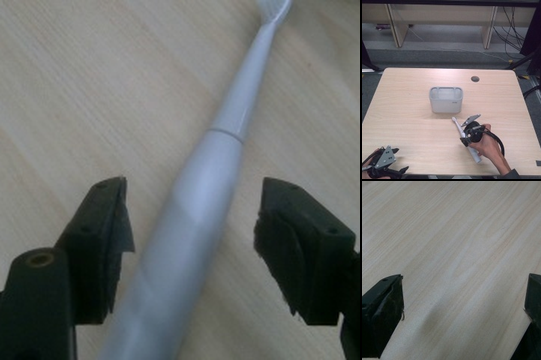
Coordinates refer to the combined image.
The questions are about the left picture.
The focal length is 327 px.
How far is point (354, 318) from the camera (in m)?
0.066
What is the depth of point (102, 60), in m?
0.151
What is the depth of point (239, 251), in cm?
13.5
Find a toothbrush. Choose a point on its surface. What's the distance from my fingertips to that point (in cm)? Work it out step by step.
Where the fingertips would meet: at (188, 199), depth ≈ 11.2 cm
Toothbrush: at (198, 218), depth ≈ 12.2 cm
Forward = object depth − fingertip depth = 12.2 − 11.2 = 1.0 cm
Right of the fingertips ≈ 0.5 cm
Down from the fingertips ≈ 0.8 cm
Straight-line distance = √(forward² + right² + down²) = √(1.0² + 0.5² + 0.8²) = 1.4 cm
